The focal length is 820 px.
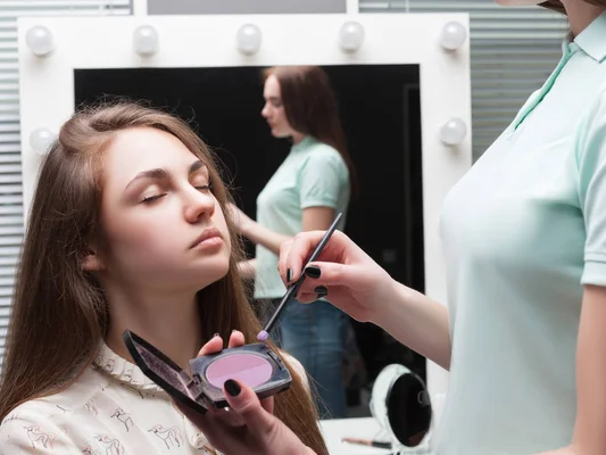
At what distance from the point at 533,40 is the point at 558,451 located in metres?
1.98

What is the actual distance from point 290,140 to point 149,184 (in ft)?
3.26

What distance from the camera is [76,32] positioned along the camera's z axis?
208 centimetres

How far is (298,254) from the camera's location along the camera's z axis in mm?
966

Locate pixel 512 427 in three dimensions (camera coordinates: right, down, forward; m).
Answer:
(0.19, 0.18, 0.76)

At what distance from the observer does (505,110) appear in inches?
95.3

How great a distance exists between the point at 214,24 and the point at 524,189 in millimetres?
1541

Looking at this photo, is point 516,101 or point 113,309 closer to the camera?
point 113,309

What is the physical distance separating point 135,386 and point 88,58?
3.94 ft

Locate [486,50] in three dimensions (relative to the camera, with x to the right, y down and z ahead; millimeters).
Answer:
(535, -517, 2421)

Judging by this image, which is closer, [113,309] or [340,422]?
[113,309]

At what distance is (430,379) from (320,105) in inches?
31.2

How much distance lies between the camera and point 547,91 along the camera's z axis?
2.69ft

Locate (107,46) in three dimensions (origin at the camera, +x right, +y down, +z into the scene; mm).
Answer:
(-495, -459, 2079)

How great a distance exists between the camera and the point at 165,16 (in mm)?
2101

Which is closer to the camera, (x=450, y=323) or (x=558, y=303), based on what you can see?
(x=558, y=303)

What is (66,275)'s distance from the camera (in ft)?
3.69

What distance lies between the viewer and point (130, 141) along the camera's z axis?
1.16 m

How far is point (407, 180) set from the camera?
2207 millimetres

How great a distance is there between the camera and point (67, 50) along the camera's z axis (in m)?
2.07

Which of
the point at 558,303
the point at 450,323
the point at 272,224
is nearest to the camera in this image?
the point at 558,303

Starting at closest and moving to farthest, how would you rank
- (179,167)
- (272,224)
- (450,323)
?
(450,323)
(179,167)
(272,224)

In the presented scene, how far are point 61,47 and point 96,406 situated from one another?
1.26 m
